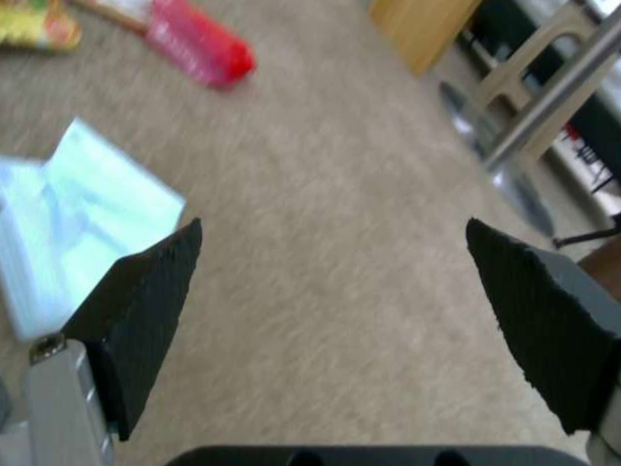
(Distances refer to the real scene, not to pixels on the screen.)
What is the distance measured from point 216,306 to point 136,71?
0.180m

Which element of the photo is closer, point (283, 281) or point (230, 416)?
point (230, 416)

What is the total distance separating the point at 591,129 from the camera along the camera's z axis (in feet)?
5.555

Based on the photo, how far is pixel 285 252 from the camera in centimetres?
27.8

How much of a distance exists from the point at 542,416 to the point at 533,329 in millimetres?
403

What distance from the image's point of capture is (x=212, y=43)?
0.343 m

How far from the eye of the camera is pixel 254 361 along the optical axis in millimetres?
216

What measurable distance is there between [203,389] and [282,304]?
0.078 metres

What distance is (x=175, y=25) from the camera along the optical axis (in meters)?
0.335

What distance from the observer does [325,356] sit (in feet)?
0.817

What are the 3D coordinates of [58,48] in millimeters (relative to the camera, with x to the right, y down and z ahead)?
(-196, -108, 250)

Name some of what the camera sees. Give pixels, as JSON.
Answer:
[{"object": "paper", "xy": [67, 213]}]

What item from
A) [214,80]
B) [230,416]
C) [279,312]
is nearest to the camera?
[230,416]

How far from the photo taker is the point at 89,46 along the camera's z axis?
26.7 cm

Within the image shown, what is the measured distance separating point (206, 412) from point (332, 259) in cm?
15.7

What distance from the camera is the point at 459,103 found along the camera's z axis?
37.50 inches

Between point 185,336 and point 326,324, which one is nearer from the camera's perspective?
point 185,336

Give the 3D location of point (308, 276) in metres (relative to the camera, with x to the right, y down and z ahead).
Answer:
(-0.002, 0.028, 0.280)
